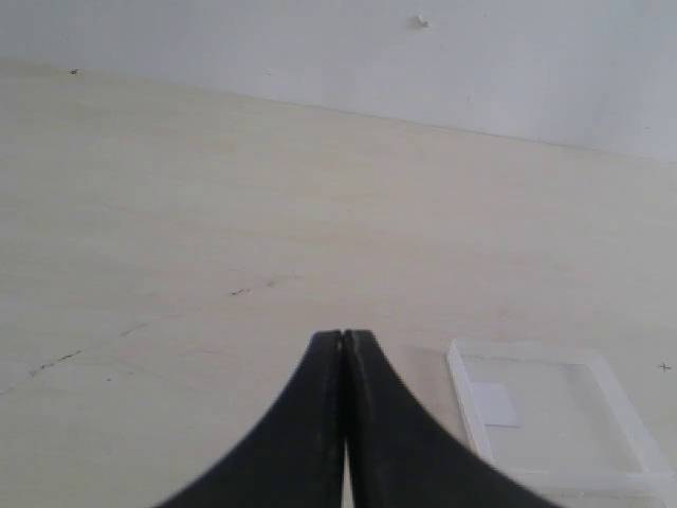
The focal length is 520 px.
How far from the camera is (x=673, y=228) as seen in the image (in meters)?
0.58

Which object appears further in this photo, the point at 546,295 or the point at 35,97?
the point at 35,97

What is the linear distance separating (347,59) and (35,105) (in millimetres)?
347

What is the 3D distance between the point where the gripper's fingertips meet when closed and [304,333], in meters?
0.24

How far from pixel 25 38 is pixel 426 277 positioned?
547mm

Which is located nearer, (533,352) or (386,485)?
(386,485)

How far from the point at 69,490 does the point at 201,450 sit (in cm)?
6.3

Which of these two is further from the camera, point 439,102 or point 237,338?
point 439,102

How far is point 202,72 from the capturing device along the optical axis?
0.65 m

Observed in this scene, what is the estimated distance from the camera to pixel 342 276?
0.41m

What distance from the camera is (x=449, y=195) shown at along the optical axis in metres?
0.55

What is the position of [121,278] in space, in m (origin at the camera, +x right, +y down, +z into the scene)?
(-0.151, 0.034, 0.368)

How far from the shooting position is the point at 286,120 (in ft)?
2.06

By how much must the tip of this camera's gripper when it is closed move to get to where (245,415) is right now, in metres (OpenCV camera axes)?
(-0.053, 0.073, 0.178)

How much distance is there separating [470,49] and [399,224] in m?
0.27

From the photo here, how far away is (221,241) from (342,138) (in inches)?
9.92

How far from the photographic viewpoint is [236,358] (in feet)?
1.08

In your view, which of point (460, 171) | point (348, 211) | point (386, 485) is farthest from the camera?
point (460, 171)

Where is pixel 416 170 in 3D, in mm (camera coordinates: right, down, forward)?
(89, -67, 583)

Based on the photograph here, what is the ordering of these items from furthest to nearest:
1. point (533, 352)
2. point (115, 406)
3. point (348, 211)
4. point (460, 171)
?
point (460, 171) > point (348, 211) > point (533, 352) > point (115, 406)

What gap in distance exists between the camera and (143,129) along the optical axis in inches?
21.57

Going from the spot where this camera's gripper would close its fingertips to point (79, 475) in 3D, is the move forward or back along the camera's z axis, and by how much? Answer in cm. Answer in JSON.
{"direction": "forward", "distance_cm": 13.7}

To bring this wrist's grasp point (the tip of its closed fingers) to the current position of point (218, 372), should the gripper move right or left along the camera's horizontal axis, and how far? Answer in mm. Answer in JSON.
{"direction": "left", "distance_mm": 74}

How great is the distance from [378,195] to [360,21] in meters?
0.22

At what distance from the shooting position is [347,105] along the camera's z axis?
67.2 centimetres

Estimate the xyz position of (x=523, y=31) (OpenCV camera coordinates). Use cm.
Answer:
(21.7, -23.2, 61.1)

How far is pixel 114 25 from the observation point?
610mm
